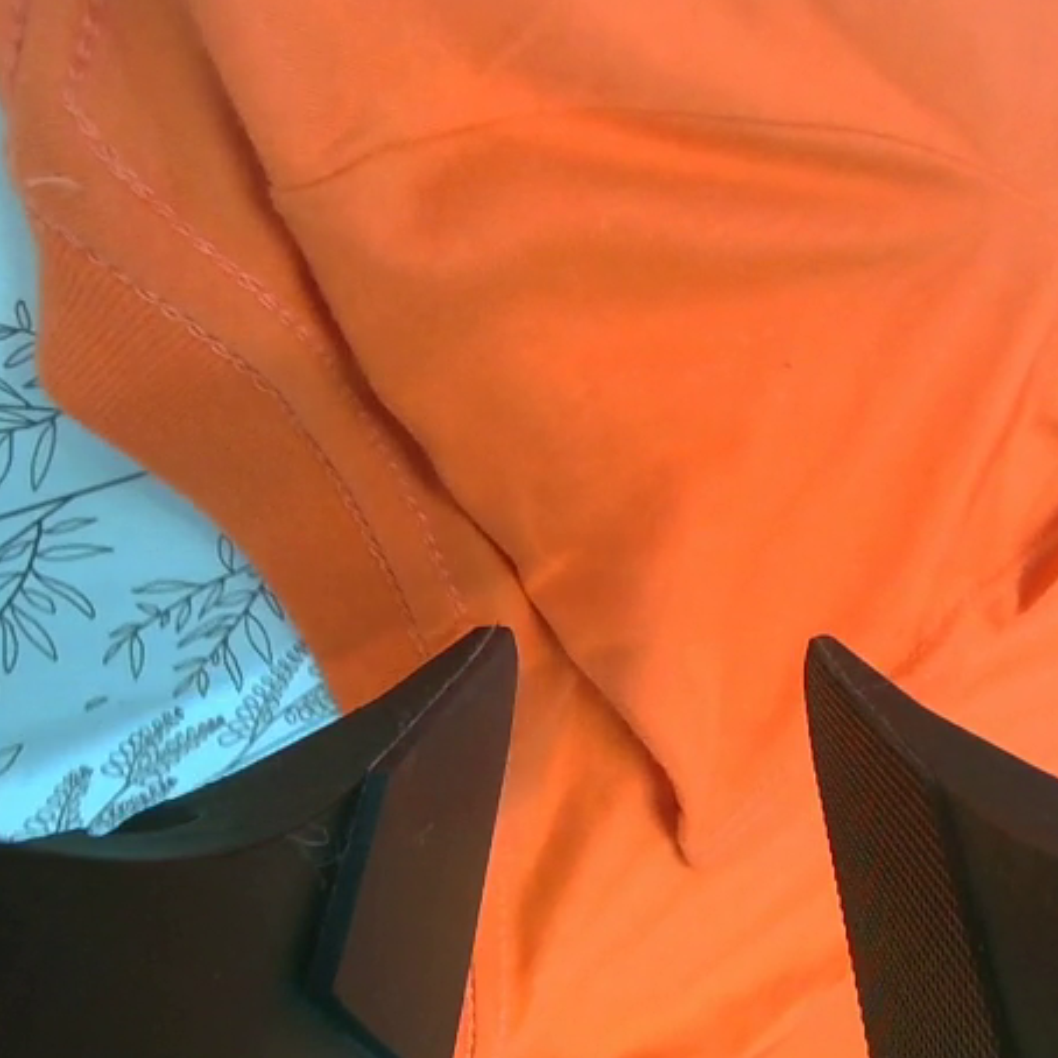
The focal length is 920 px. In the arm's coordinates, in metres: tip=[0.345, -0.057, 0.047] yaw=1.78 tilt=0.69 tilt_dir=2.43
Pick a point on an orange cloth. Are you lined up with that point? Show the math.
Orange cloth: pixel (674, 327)
Spot straight below the gripper: (578, 585)
Offset right in the image: about 0.021 m
Offset up in the image: about 0.045 m
Image right, in the arm's axes = (cos(yaw), sin(yaw)) = (cos(1.78), sin(1.78)) = (-0.208, 0.978)
Image up, in the arm's axes = (-sin(yaw), cos(yaw)) = (-0.978, -0.208)
Move = offset right * image right + offset up * image up = 0.021 * (-0.208, 0.978) + 0.045 * (-0.978, -0.208) = (-0.048, 0.011) m
Target = tip + move = (0.345, -0.057) + (-0.048, 0.011) = (0.297, -0.046) m
Distance to move = sqrt((-0.048)^2 + 0.011^2) = 0.049 m
Lined up (within 0.02 m)? 0.049 >= 0.02, so no
